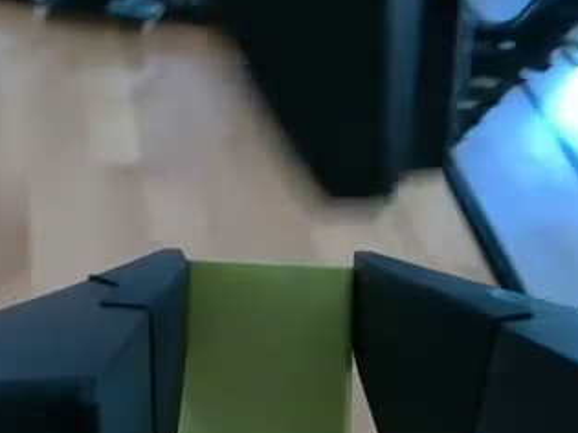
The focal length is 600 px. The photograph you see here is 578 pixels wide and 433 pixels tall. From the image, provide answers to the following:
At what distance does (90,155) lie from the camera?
488 mm

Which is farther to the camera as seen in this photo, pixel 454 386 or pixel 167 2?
pixel 167 2

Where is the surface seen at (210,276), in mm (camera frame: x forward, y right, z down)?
(104, -14, 10)

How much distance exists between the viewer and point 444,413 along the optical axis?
0.081m

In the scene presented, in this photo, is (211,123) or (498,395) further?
(211,123)

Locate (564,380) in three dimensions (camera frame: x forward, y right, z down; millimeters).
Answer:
(60, 26, 15)

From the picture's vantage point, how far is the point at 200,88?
0.595 m

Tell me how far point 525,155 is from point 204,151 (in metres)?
2.356

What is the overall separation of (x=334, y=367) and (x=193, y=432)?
0.089 ft

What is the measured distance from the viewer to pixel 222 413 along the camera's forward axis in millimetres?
105

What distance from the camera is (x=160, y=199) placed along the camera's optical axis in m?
0.494

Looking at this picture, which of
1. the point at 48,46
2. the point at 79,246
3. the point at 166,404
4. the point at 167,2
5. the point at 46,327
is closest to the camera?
the point at 46,327

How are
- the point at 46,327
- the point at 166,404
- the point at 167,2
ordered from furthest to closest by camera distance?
the point at 167,2 > the point at 166,404 > the point at 46,327

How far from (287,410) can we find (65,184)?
0.402m

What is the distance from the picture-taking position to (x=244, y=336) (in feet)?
0.343

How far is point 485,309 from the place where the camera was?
73mm

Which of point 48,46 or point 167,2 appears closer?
point 48,46

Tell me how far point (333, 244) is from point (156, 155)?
0.179 meters

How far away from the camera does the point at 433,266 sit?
0.594 meters

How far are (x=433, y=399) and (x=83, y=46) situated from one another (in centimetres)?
55.8

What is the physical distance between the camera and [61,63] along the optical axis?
1.747 feet

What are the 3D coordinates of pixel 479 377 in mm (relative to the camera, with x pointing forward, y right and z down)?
(73, 22, 19)

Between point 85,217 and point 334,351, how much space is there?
1.271 feet
